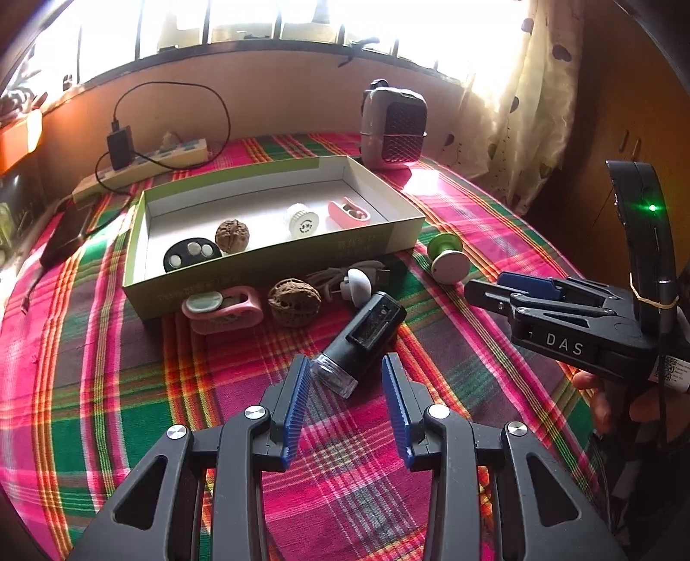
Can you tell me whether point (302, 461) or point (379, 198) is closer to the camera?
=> point (302, 461)
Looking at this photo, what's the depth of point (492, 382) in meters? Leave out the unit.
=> 0.153
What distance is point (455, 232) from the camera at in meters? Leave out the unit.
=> 0.276
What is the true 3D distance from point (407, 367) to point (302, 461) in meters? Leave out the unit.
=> 0.083
